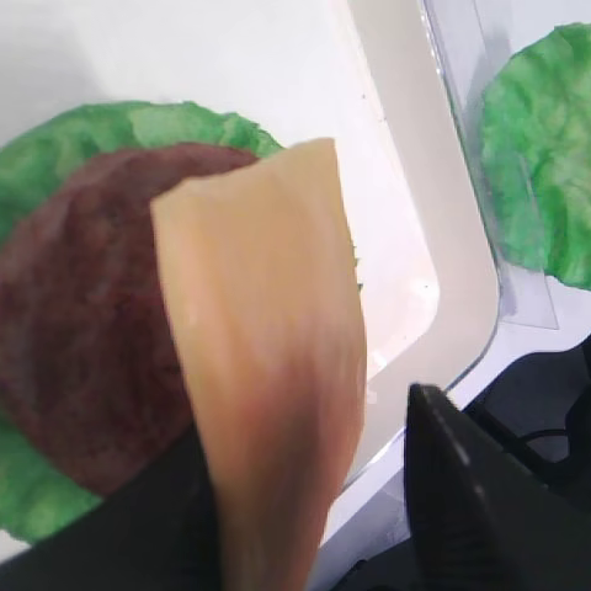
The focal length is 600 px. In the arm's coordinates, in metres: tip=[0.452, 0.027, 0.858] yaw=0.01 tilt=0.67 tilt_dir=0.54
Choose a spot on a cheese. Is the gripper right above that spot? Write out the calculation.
Cheese: pixel (255, 406)
Going straight down, the gripper lands at: (184, 347)
Offset right in the picture ≈ -0.028 m (as if seen from straight overhead; perspective puts the point's pixel right of the landing spot)
Offset up in the picture ≈ 0.010 m (as if seen from straight overhead; perspective puts the point's pixel below the landing spot)
Picture right, in the arm's axes = (cos(yaw), sin(yaw)) = (cos(0.01), sin(0.01)) = (1.000, 0.010)
Picture up, in the arm's axes = (-sin(yaw), cos(yaw)) = (-0.010, 1.000)
Move = offset right × picture right + offset up × picture up = -0.028 × (1.000, 0.010) + 0.010 × (-0.010, 1.000) = (-0.028, 0.010) m
Target = tip + move = (0.452, 0.027) + (-0.028, 0.010) = (0.424, 0.037) m
Length of the move = √((-0.028)² + 0.010²) = 0.030 m
Lined up (within 0.02 m)? 0.030 ≥ 0.02, so no
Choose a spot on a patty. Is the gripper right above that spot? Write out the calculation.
Patty: pixel (76, 344)
Going straight down, the gripper lands at: (184, 347)
Offset right in the picture ≈ -0.040 m
Offset up in the picture ≈ 0.012 m
Picture right, in the arm's axes = (cos(yaw), sin(yaw)) = (cos(0.01), sin(0.01)) = (1.000, 0.010)
Picture up, in the arm's axes = (-sin(yaw), cos(yaw)) = (-0.010, 1.000)
Move = offset right × picture right + offset up × picture up = -0.040 × (1.000, 0.010) + 0.012 × (-0.010, 1.000) = (-0.040, 0.012) m
Target = tip + move = (0.452, 0.027) + (-0.040, 0.012) = (0.412, 0.039) m
Length of the move = √((-0.040)² + 0.012²) = 0.042 m
Lined up (within 0.02 m)? 0.042 ≥ 0.02, so no
